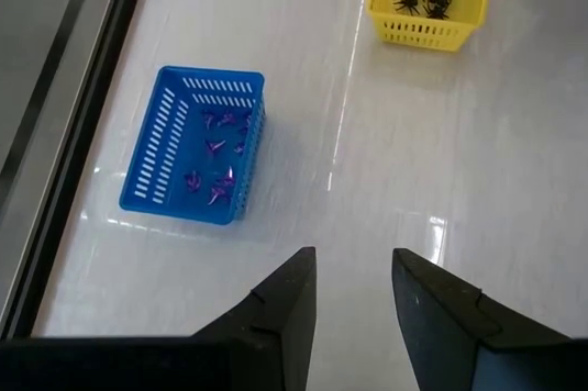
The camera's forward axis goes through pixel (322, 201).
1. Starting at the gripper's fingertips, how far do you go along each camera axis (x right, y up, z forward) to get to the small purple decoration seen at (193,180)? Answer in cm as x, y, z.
(-15.0, 4.2, 27.7)
